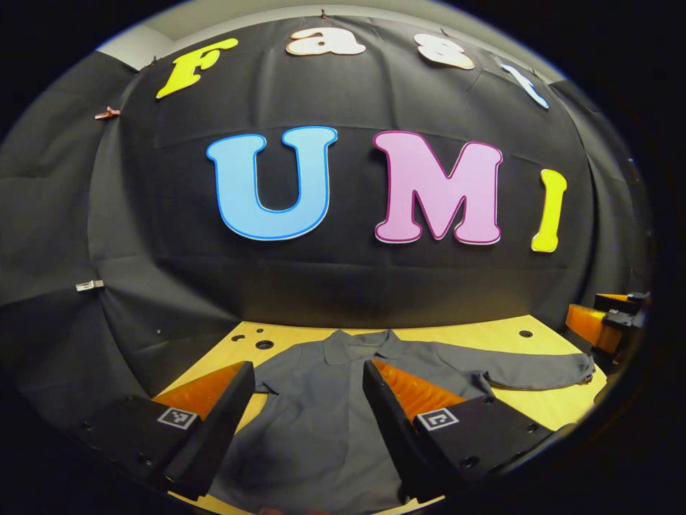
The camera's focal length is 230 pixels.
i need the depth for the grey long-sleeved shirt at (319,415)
32.2 cm.
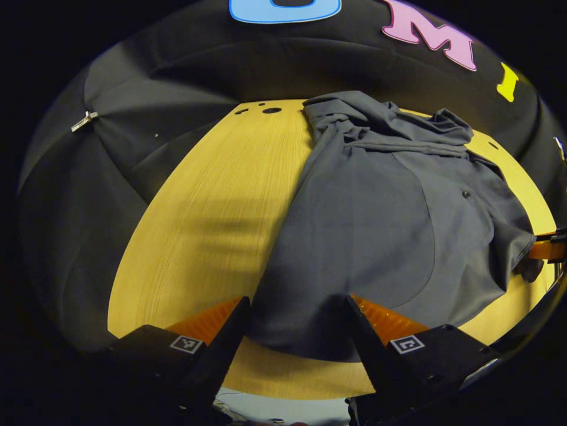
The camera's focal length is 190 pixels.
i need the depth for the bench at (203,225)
22.4 cm.
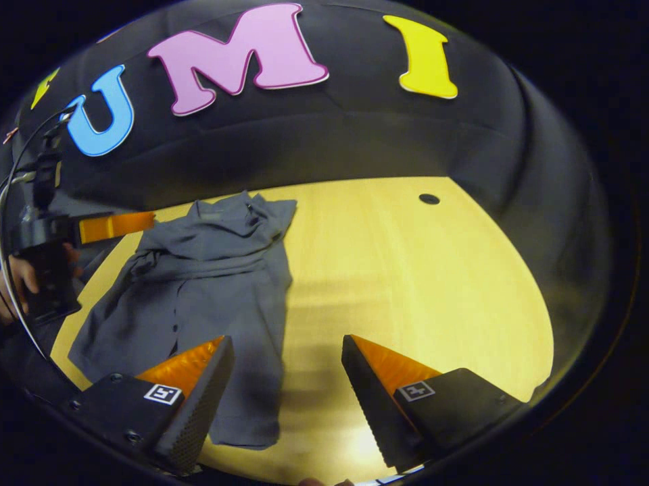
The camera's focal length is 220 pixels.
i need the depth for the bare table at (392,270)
34.9 cm.
